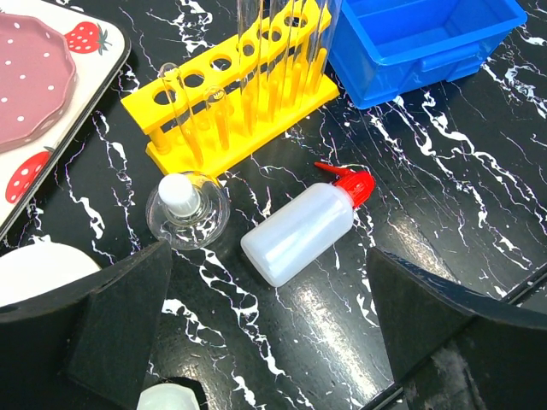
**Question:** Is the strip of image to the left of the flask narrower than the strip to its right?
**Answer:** yes

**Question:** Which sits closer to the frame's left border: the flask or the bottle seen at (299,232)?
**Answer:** the flask

